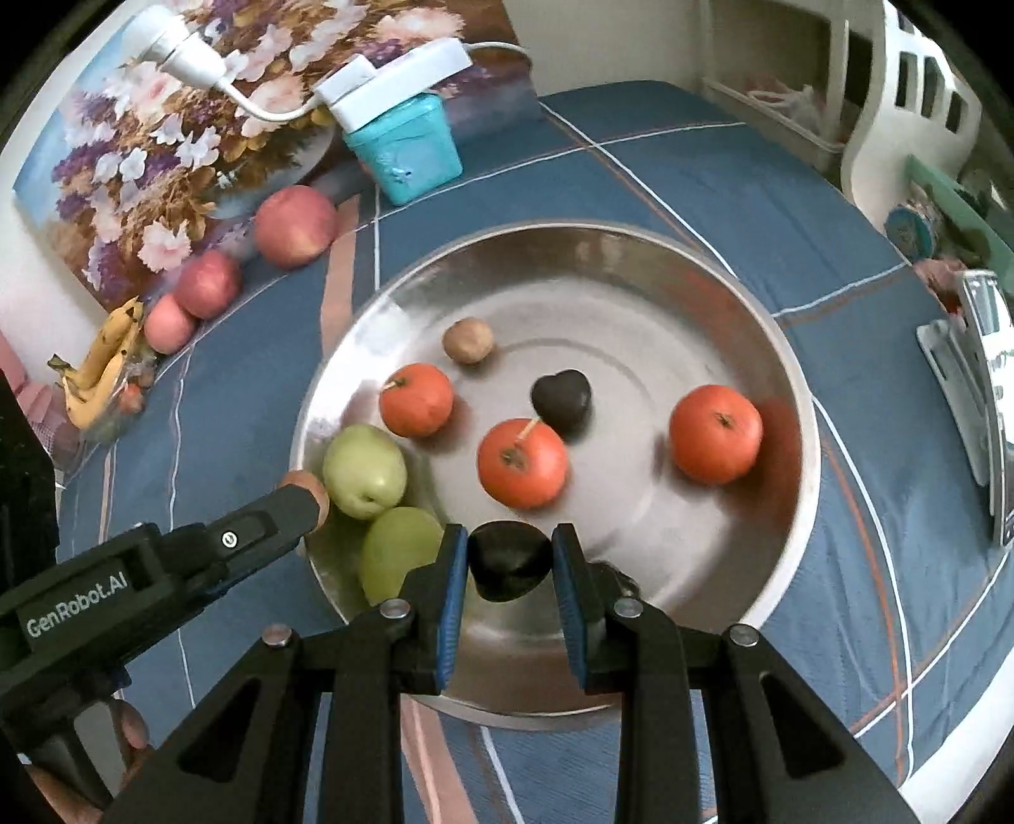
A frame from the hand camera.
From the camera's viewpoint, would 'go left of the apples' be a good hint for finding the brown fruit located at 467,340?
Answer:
no
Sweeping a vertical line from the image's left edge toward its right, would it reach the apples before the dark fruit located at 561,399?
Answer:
yes
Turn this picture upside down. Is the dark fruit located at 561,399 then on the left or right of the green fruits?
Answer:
left
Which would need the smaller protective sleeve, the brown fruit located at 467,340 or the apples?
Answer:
the brown fruit
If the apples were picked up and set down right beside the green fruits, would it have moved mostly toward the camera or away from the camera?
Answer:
toward the camera
